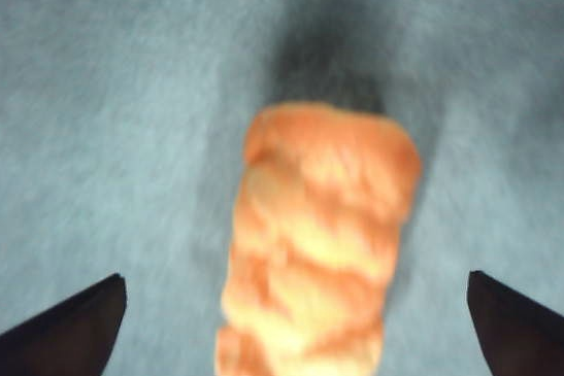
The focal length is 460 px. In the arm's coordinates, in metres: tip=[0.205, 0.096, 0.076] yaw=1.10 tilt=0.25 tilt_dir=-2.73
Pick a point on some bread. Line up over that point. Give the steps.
Bread: pixel (327, 186)
Going straight down, the gripper lands at: (310, 261)
Error right in the image ~ 0.004 m
Error up in the image ~ 0.022 m
Image right, in the arm's axes = (cos(yaw), sin(yaw)) = (cos(1.10), sin(1.10)) = (0.454, 0.891)
Image up, in the arm's axes = (-sin(yaw), cos(yaw)) = (-0.891, 0.454)
Move = error right * image right + error up * image up = 0.004 * (0.454, 0.891) + 0.022 * (-0.891, 0.454) = (-0.018, 0.014) m
New position = tip + move = (0.205, 0.096) + (-0.018, 0.014) = (0.187, 0.110) m
Length of the move = sqrt((-0.018)**2 + 0.014**2) = 0.023 m
Lined up before moving (within 0.02 m)? 0.023 >= 0.02, so no
